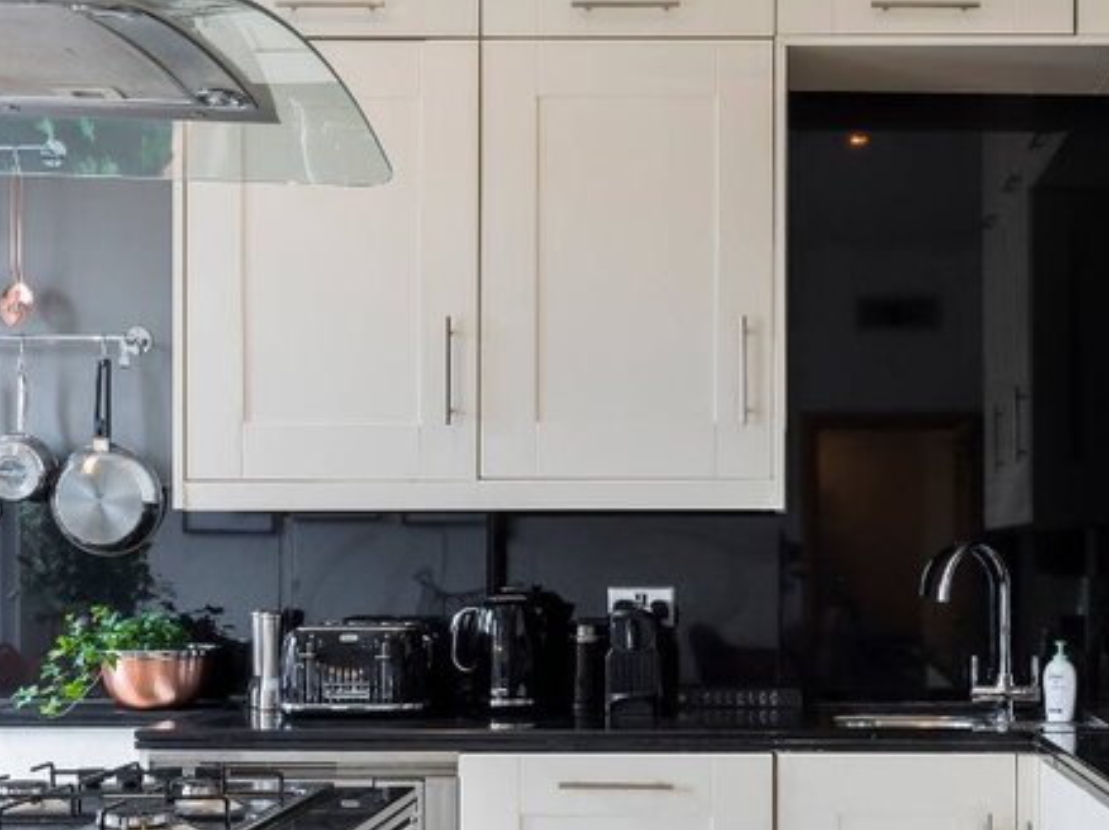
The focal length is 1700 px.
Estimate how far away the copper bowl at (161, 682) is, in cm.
348.8
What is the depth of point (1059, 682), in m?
3.42
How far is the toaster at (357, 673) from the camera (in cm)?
338.1
